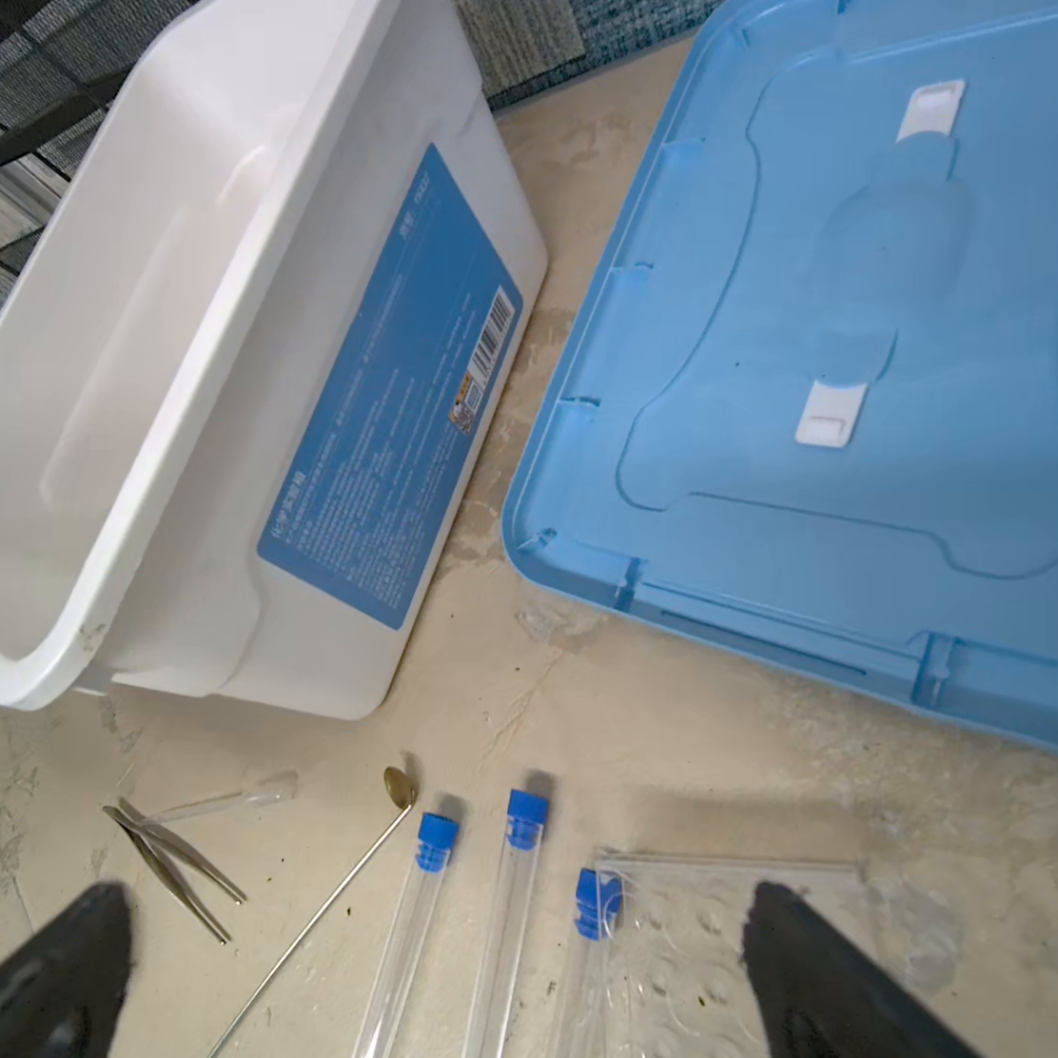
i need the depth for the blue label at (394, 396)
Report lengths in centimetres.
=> Around 28.5 centimetres
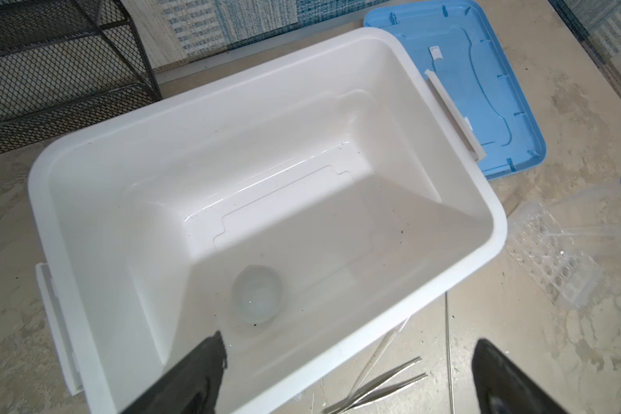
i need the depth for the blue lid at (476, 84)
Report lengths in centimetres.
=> Around 47.8 centimetres
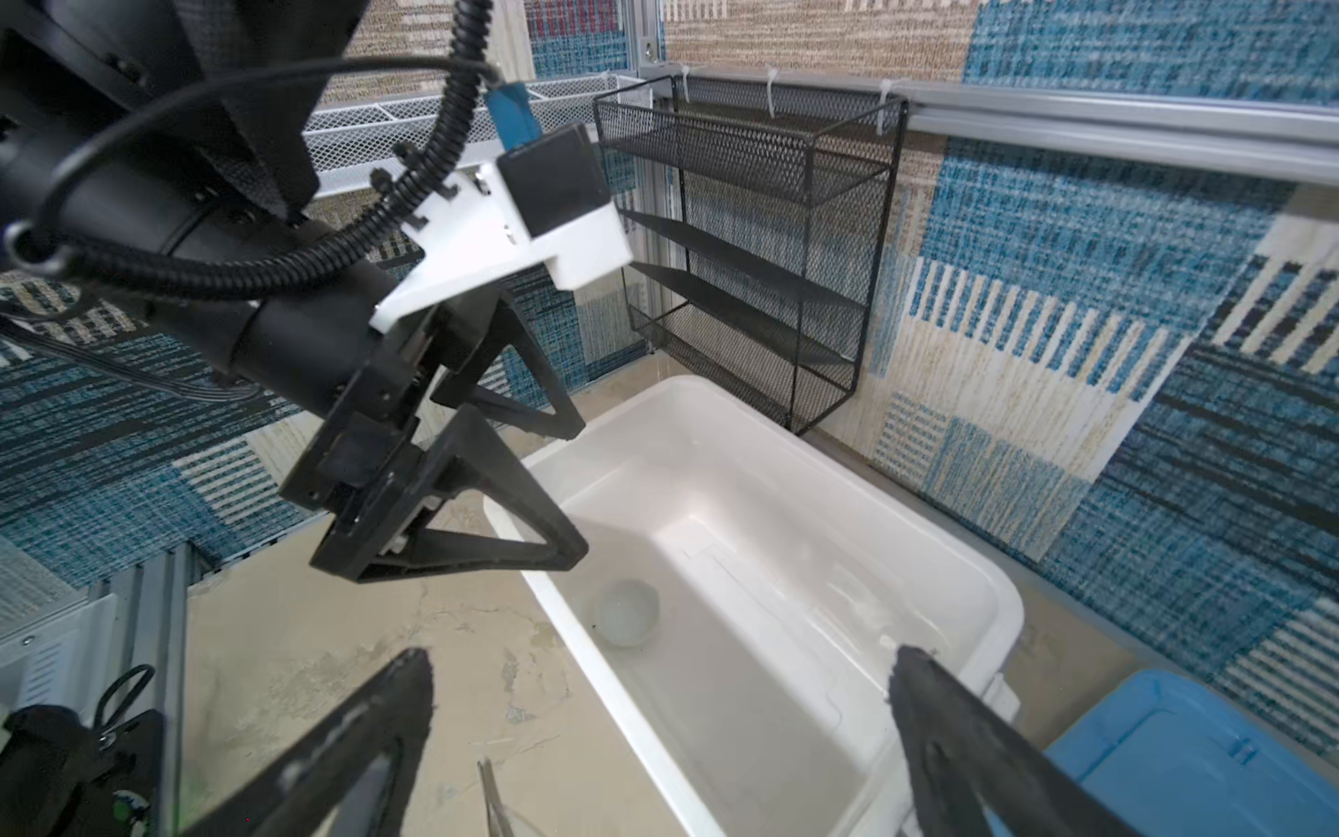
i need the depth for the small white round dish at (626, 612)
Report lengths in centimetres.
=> Around 47.6 centimetres
